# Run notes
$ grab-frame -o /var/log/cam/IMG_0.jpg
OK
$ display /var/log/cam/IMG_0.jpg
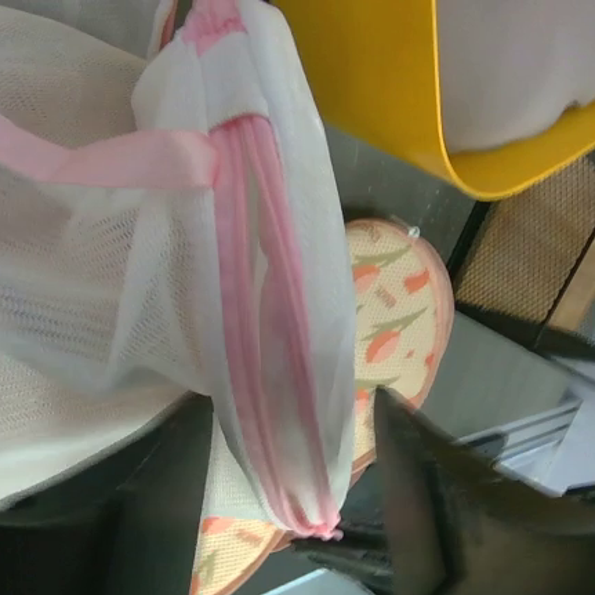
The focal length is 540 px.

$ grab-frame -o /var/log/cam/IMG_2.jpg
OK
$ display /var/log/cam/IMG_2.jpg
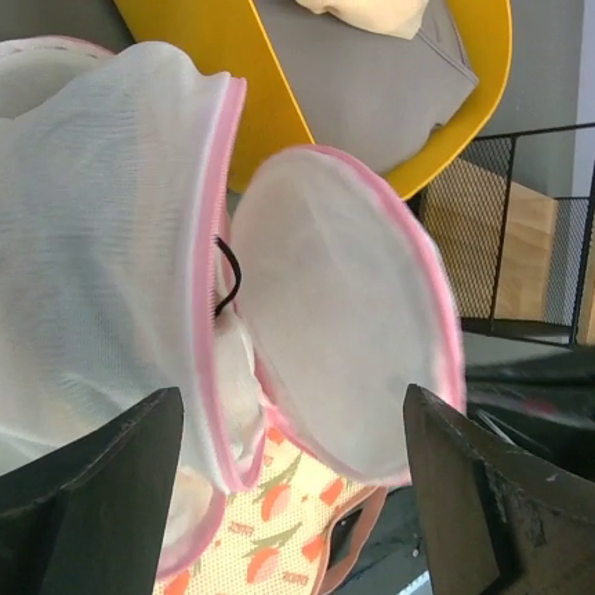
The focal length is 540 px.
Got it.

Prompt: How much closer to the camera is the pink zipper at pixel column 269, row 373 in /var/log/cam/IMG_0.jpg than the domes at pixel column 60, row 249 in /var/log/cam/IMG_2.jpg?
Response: 1.8in

